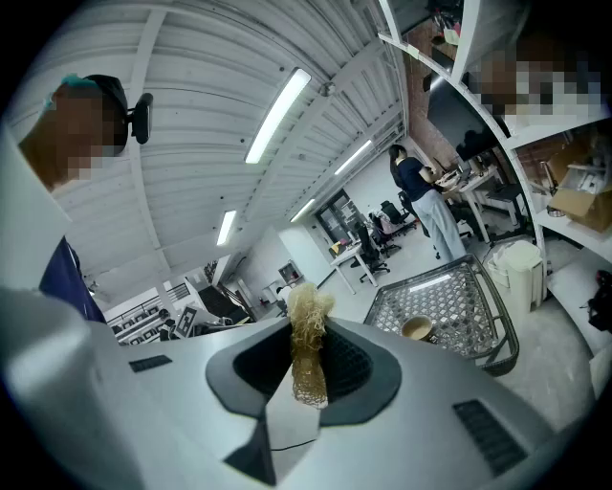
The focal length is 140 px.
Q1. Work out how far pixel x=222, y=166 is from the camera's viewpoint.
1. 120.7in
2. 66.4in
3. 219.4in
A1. 2.

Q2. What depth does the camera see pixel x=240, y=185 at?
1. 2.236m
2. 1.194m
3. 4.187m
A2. 1.

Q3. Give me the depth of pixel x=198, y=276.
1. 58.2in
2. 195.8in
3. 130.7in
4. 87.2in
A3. 2.

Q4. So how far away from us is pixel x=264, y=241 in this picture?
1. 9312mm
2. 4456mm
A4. 2.

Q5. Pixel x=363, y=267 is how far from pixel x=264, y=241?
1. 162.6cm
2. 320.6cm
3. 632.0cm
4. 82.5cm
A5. 2.

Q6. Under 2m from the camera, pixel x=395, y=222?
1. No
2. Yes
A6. 1.

